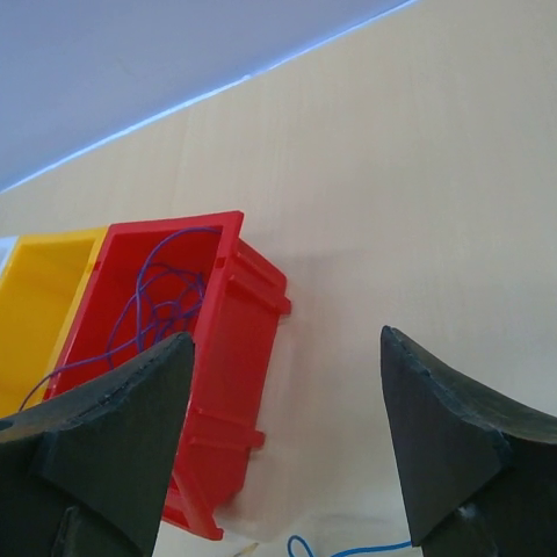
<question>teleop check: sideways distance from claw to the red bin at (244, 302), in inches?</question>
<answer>Close to 1.2 inches left.</answer>
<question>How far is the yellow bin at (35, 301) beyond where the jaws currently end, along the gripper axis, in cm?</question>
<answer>About 15.8 centimeters, forward only.</answer>
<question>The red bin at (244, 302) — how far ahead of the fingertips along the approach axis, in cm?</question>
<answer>Looks like 9.0 centimeters.</answer>
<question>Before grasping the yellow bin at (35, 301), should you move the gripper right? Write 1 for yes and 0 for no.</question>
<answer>0</answer>
